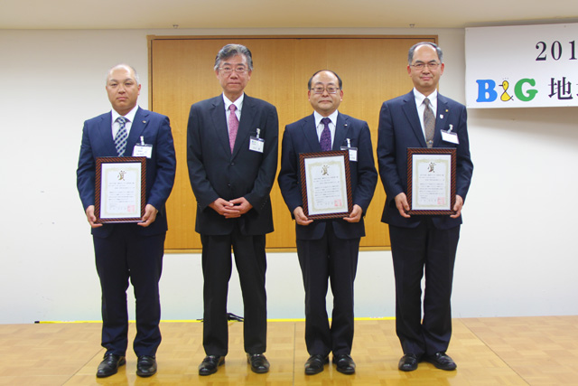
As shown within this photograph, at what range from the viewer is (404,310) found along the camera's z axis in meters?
2.90

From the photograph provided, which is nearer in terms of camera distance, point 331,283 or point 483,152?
point 331,283

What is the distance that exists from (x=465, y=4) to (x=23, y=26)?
3.70m

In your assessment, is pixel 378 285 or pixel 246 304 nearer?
pixel 246 304

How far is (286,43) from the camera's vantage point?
14.2 feet

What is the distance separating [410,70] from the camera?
2.90 meters

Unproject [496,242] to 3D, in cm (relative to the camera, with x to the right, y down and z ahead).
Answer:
(185, 44, 441)

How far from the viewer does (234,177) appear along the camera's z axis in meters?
2.78

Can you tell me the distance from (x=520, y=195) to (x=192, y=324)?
3.05m

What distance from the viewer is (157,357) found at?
3.17m

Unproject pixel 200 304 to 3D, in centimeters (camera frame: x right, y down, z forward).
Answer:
(-78, 98, 437)

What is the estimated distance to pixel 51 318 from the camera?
439cm

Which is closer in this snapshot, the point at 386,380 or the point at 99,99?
the point at 386,380

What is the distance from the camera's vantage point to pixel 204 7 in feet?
12.7

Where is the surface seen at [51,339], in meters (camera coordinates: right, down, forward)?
(-1.75, 1.07, 3.62)

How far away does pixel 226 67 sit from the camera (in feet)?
9.22

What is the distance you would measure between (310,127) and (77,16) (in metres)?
2.44

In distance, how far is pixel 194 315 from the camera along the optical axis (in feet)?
14.4

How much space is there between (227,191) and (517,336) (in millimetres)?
2344

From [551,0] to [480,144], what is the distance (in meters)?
1.25

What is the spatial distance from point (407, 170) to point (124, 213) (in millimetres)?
1610
